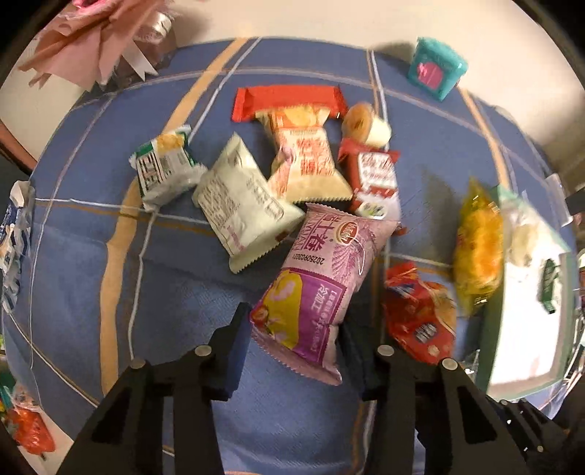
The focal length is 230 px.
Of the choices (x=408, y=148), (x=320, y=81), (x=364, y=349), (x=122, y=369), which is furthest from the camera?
(x=320, y=81)

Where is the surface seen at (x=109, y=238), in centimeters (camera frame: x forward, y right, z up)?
(16.1, -17.3, 1.2)

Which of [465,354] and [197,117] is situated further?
[197,117]

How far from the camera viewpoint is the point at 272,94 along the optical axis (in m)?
0.20

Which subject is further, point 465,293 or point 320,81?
point 320,81

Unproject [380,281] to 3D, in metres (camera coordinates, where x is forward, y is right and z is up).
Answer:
(0.160, 0.068, -0.023)

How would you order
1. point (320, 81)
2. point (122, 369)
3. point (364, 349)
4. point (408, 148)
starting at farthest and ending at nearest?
point (320, 81), point (408, 148), point (122, 369), point (364, 349)

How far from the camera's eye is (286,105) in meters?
0.19

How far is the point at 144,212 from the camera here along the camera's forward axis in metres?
0.17

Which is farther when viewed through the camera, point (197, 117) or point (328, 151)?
point (197, 117)

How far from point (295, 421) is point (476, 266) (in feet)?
0.60

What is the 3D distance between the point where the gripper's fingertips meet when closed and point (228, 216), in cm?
7.3

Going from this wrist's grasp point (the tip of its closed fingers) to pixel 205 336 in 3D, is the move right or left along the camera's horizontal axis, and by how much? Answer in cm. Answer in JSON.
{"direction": "left", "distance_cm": 6.2}

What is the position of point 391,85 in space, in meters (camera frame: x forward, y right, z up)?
(0.225, 0.137, 0.229)

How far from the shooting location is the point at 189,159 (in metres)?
0.16

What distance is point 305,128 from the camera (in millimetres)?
153

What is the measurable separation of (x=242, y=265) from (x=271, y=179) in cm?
6.2

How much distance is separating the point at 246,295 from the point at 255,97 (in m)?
0.20

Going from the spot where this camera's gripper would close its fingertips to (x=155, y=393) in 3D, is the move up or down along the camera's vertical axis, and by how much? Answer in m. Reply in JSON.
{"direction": "down", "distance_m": 0.017}

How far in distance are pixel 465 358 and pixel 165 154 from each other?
1.062 feet

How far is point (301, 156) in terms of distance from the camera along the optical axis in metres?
0.14

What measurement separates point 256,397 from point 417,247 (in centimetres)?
17.3

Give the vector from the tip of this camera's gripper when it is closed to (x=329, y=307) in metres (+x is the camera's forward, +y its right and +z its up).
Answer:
(-0.036, 0.017, 0.011)

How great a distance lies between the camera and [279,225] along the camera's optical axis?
138 millimetres

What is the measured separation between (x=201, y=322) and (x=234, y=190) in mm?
96

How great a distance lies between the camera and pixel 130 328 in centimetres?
14.3

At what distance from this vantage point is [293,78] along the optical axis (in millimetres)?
217
